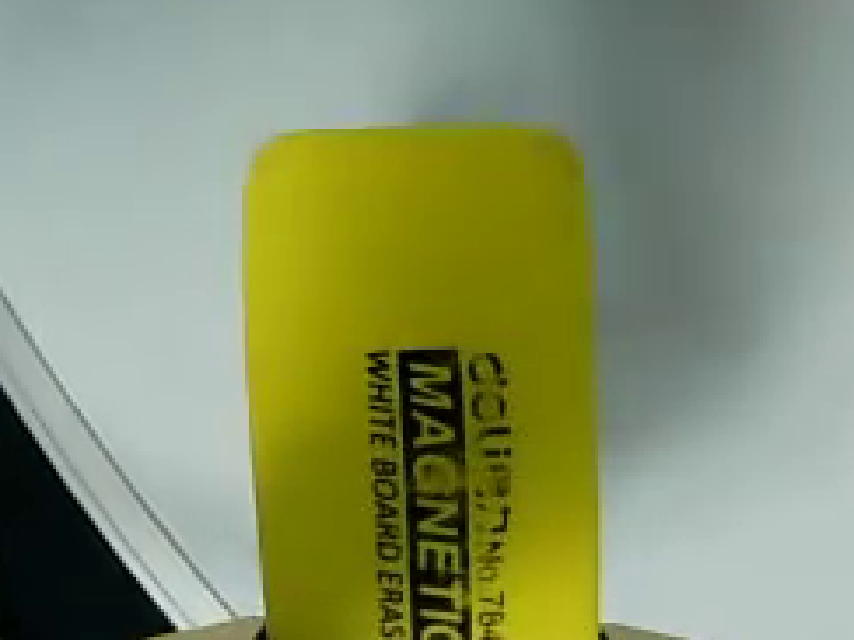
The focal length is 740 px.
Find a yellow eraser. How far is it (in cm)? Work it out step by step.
Location: (421, 271)
Edges: (258, 491), (597, 479)
Size in the image = sqrt((597 - 258)^2 + (491 - 479)^2) = 339 px
Real size: about 4.3 cm
Distance = focal length * real size / size in the image = 740 * 4.3 / 339 = 9.4 cm
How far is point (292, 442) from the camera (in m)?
0.09
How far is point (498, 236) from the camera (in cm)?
9.6
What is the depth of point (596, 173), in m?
0.19
